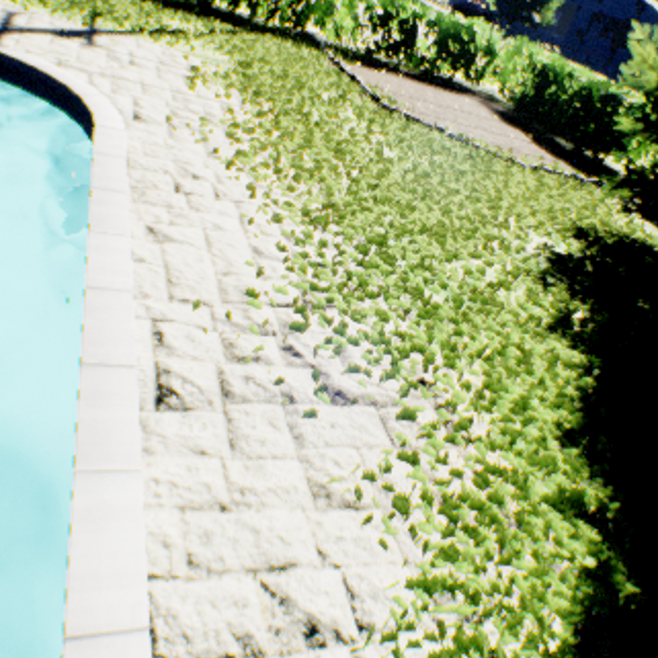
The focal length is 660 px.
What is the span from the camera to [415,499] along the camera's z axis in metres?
3.92

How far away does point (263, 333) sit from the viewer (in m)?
4.89

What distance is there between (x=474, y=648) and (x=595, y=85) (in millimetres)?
14362

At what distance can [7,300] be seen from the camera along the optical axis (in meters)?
9.26

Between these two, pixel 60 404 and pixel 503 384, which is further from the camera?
pixel 60 404

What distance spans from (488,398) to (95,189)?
12.6 ft

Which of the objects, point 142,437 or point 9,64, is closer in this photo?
point 142,437

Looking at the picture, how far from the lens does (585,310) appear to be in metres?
6.89

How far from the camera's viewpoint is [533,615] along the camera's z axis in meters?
3.42

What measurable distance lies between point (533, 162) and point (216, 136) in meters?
6.97

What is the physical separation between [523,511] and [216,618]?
6.50 feet

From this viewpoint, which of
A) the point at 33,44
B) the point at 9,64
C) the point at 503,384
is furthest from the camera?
the point at 33,44

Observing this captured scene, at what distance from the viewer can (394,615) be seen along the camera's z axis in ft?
10.6

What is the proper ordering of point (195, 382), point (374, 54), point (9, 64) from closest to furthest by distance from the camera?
point (195, 382)
point (9, 64)
point (374, 54)

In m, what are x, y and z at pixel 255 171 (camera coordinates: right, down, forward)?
(-0.83, -1.86, 7.58)

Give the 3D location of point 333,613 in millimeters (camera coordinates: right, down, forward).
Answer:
(40, 1277, 3177)

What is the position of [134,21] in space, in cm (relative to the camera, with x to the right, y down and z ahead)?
(-364, -584, 1223)

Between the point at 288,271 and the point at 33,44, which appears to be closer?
the point at 288,271

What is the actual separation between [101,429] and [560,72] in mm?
15664

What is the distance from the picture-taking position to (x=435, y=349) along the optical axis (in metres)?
5.28

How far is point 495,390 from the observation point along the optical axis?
200 inches

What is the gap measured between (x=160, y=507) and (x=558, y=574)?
218cm

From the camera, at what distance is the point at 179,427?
12.7 ft
